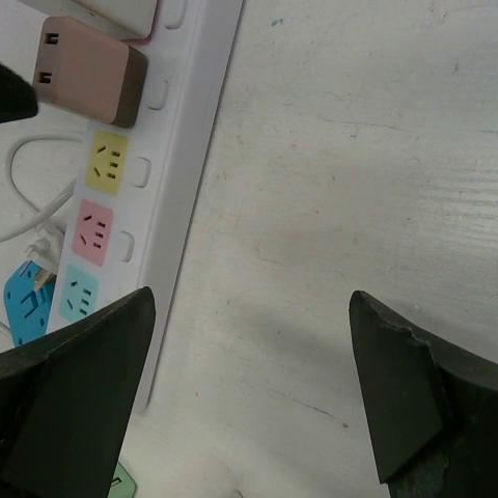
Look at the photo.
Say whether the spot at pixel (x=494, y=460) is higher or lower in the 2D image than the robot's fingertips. In the 2D image, the spot at pixel (x=494, y=460) appears lower than the robot's fingertips.
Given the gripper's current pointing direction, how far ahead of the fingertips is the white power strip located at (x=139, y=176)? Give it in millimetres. Estimated 87 mm.
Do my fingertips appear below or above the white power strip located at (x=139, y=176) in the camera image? The fingertips appear below the white power strip located at (x=139, y=176) in the camera image.
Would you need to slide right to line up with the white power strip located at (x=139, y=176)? no
